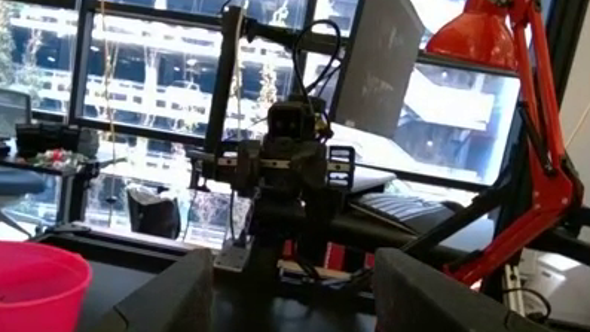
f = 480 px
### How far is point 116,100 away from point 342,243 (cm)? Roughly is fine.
That's roughly 277 cm.

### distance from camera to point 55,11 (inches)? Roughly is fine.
Looks like 130 in.

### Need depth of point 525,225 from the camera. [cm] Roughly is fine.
55 cm or so.

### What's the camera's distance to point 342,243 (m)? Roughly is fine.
1.12 m from the camera.

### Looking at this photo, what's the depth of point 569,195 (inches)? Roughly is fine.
20 in or so.

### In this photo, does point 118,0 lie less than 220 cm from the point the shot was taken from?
no

